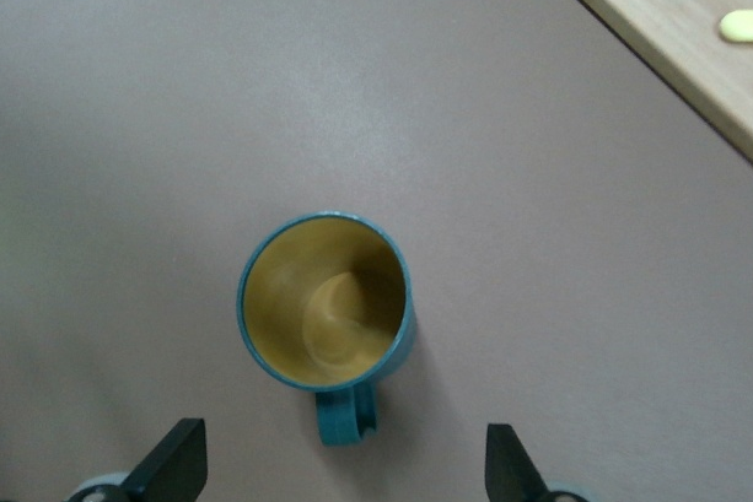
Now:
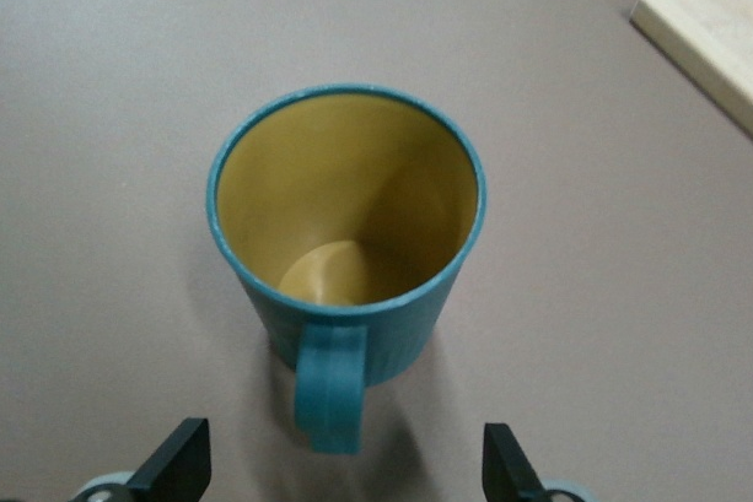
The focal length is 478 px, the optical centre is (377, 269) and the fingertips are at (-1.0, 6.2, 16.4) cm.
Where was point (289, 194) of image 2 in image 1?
[292, 272]
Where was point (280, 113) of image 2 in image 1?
[270, 246]
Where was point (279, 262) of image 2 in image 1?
[297, 313]
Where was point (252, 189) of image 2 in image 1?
[265, 293]
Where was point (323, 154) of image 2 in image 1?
[307, 245]
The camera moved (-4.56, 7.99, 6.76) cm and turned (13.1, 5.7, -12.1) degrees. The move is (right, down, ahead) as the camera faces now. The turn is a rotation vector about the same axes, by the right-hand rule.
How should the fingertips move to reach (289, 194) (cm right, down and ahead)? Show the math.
Same point in image 1: (292, 272)
Lens distortion: small
Corrected for the turn = (292, 272) rotated by (-13.1, -5.7, 12.1) degrees = (229, 360)
Parallax in y = 360 − 194 = 166 px
Pixels from centre = 360 − 269 = 91 px
Depth = (focal length × move down − pixels from centre × move ahead) ÷ parallax = (478 × 7.99 − 91 × 6.76) ÷ 166 = (3819.22 − 615.16) ÷ 166 = 3204.06 ÷ 166 = 19.3 cm
Right of the camera = (x − centre x) × depth ÷ focal length = (289 − 377) × 19.3 ÷ 478 = -3.6 cm
Down from the camera = (y − centre y) × depth ÷ focal length = (194 − 269) × 19.3 ÷ 478 = -3.0 cm
Offset = (right, down, depth) − fingertips = (-3.6, -3.0, 19.3) − (-1.0, 6.2, 16.4) = (-2.6, -9.2, 2.9) cm
Between the fingers? no
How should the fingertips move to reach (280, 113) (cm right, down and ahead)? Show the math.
Same point in image 1: (270, 246)
Lens distortion: small
Corrected for the turn = (270, 246) rotated by (-13.1, -5.7, 12.1) degrees = (213, 328)
Parallax in y = 328 − 113 = 215 px
Pixels from centre = 328 − 269 = 59 px
Depth = (focal length × move down − pixels from centre × move ahead) ÷ parallax = (478 × 7.99 − 59 × 6.76) ÷ 215 = (3819.22 − 398.84) ÷ 215 = 3420.38 ÷ 215 = 15.9 cm
Right of the camera = (x − centre x) × depth ÷ focal length = (280 − 377) × 15.9 ÷ 478 = -3.2 cm
Down from the camera = (y − centre y) × depth ÷ focal length = (113 − 269) × 15.9 ÷ 478 = -5.2 cm
Offset = (right, down, depth) − fingertips = (-3.2, -5.2, 15.9) − (-1.0, 6.2, 16.4) = (-2.2, -11.4, -0.5) cm
Between the fingers? no
